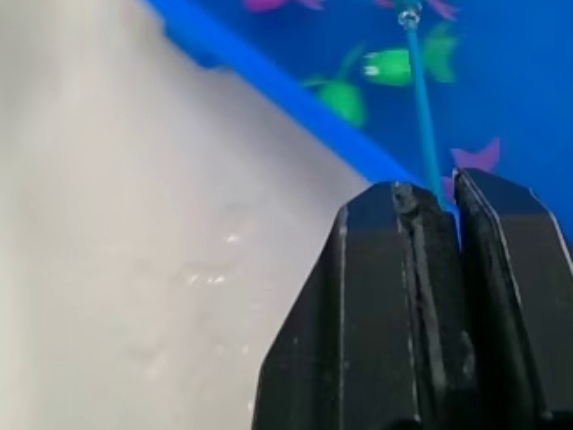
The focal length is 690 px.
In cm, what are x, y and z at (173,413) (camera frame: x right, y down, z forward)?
(-4.3, 7.7, 28.7)

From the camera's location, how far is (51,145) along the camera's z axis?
364 mm

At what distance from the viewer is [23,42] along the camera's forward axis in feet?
1.311

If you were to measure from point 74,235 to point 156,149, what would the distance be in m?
0.055

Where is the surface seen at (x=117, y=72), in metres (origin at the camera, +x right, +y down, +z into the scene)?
(-0.086, -0.073, 0.360)

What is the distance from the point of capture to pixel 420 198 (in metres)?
0.079

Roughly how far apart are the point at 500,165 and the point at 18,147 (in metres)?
0.252

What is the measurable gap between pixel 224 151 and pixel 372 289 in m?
0.258

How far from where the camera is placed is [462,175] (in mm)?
82

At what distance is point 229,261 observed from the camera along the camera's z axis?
0.984 feet

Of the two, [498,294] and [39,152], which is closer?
[498,294]

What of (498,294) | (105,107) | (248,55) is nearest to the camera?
(498,294)

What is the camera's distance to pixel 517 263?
65 mm

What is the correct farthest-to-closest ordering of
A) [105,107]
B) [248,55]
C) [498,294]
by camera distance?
1. [105,107]
2. [248,55]
3. [498,294]

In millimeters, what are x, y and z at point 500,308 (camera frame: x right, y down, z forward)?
(20, 9, 62)

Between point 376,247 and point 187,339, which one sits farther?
point 187,339

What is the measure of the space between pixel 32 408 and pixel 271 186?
0.137 m

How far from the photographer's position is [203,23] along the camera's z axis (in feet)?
0.890

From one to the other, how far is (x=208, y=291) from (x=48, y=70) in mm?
168

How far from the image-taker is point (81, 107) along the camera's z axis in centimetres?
36.4

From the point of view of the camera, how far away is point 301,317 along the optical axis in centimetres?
6.7

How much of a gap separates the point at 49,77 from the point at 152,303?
150 millimetres
